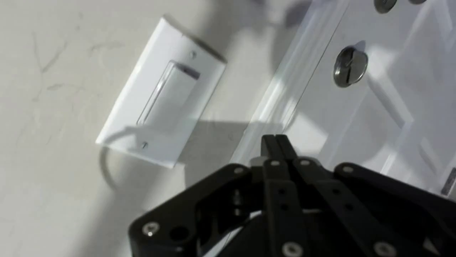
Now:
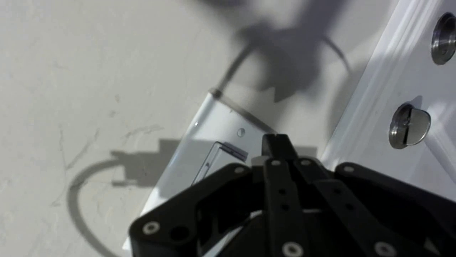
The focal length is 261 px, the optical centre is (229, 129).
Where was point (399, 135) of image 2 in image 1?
[342, 75]
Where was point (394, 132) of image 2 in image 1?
[338, 72]
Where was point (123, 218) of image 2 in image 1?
[94, 118]
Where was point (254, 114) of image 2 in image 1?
[204, 40]
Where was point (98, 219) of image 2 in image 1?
[73, 117]
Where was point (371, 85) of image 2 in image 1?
[311, 23]
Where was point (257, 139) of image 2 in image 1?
[207, 63]
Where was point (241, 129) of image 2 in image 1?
[193, 51]
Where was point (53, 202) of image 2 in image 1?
[33, 99]
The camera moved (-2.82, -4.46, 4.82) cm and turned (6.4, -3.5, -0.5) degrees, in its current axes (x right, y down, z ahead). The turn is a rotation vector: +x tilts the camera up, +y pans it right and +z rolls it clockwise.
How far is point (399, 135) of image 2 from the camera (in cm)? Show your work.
Match in image 1: (342, 75)
Lens distortion: small
Without the rotation = (342, 75) rotated by (-6.4, 3.5, 0.5) degrees = (360, 105)
Parallax in x = 360 - 399 = -39 px
Pixels from centre = 360 - 229 = 131 px
Depth = (focal length · move right - pixels from centre · move ahead) / parallax = (261 · (-2.82) - 131 · 4.82) / (-39) = (-736.02 - 631.42) / (-39) = -1367.44 / (-39) = 35.1 cm
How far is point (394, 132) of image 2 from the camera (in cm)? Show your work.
Match in image 1: (338, 72)
Lens distortion: small
Without the rotation = (338, 72) rotated by (-6.4, 3.5, 0.5) degrees = (355, 102)
Parallax in x = 355 - 394 = -39 px
Pixels from centre = 355 - 229 = 126 px
Depth = (focal length · move right - pixels from centre · move ahead) / parallax = (261 · (-2.82) - 126 · 4.82) / (-39) = (-736.02 - 607.32) / (-39) = -1343.34 / (-39) = 34.4 cm
